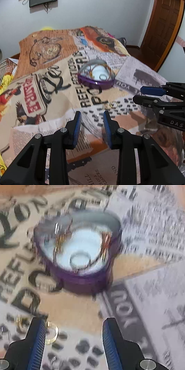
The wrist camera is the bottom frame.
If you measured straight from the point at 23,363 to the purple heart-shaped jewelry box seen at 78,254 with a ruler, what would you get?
About 16.0 centimeters.
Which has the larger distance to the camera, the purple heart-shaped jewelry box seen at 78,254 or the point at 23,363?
The purple heart-shaped jewelry box seen at 78,254.
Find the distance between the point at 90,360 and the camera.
About 17.2 centimeters.
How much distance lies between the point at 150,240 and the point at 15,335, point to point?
About 19.2 centimeters.
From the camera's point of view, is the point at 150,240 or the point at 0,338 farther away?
The point at 150,240.
